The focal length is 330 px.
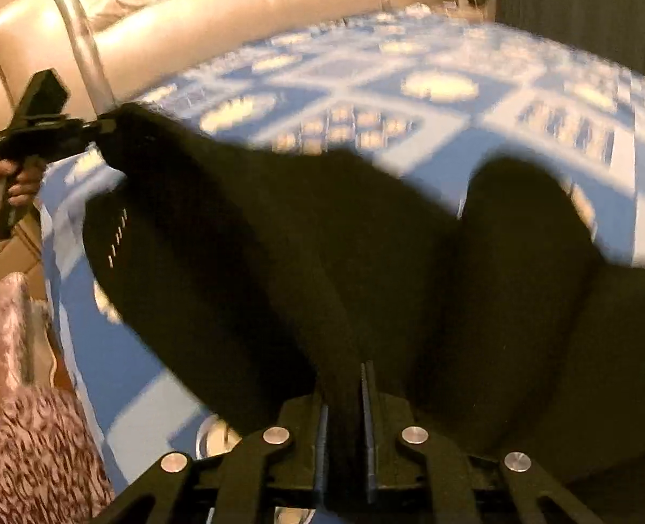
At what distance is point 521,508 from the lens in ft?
0.137

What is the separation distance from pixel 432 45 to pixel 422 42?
54 millimetres

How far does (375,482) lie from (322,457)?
15 mm

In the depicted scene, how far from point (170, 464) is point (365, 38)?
108.3cm

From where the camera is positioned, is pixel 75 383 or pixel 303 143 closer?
pixel 75 383

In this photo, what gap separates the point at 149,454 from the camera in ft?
0.511

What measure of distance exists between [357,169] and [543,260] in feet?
0.573

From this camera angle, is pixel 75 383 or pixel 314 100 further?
pixel 314 100

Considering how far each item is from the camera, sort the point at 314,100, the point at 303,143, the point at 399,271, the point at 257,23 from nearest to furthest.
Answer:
the point at 399,271
the point at 303,143
the point at 314,100
the point at 257,23

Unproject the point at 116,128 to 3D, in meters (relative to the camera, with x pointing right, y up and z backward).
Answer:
(-0.230, 0.152, -0.294)

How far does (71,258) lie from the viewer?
1.018 ft

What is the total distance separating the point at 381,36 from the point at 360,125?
2.344ft

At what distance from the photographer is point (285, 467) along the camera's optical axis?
0.065m

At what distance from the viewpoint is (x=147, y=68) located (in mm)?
764

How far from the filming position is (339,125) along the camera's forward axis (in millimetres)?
398

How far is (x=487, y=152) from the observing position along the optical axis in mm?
315

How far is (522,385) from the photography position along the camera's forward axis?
0.393 ft

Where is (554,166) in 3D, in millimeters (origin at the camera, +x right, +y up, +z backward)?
(252, 112, -289)

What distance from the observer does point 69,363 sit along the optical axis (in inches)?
8.39

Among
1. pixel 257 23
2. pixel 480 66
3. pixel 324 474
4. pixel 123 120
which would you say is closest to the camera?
pixel 324 474

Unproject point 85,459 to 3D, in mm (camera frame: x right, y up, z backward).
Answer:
(-169, -130, -154)

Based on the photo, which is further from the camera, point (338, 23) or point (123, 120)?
point (338, 23)

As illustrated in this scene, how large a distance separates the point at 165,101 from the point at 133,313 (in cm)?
66.0
